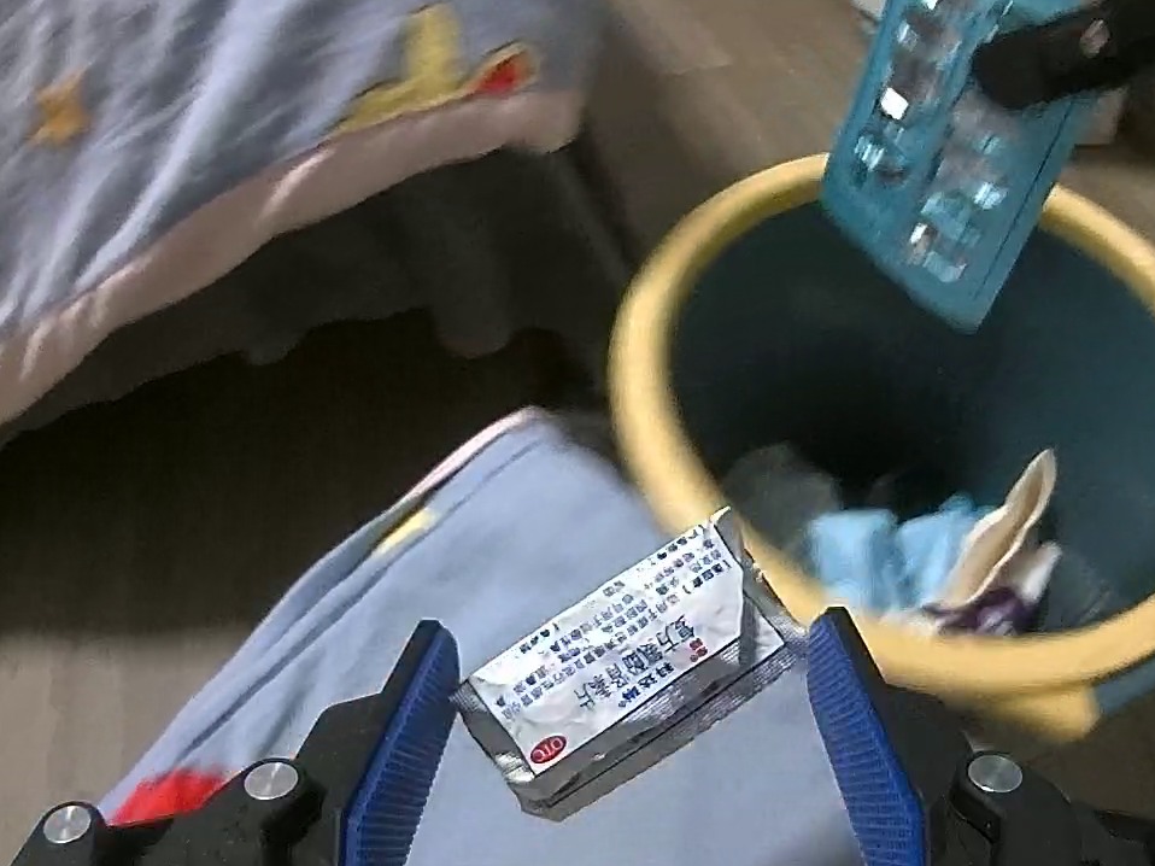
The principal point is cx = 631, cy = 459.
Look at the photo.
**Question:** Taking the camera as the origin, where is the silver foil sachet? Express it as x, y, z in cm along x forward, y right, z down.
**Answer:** [11.7, -0.1, 3.4]

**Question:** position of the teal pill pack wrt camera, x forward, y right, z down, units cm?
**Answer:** [16.7, 8.1, -8.0]

